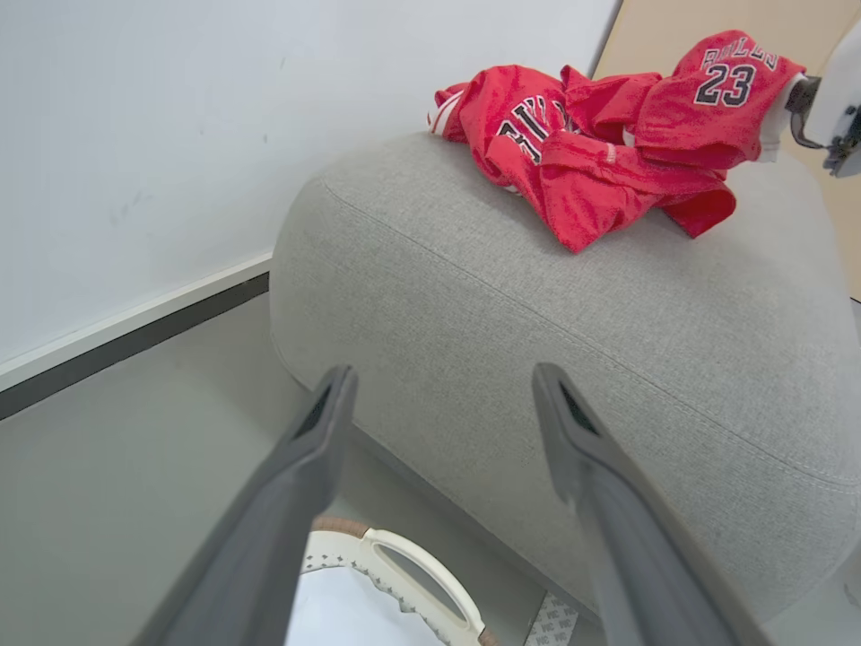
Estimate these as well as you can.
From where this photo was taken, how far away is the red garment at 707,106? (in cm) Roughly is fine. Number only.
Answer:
34
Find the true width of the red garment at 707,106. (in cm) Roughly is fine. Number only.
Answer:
9
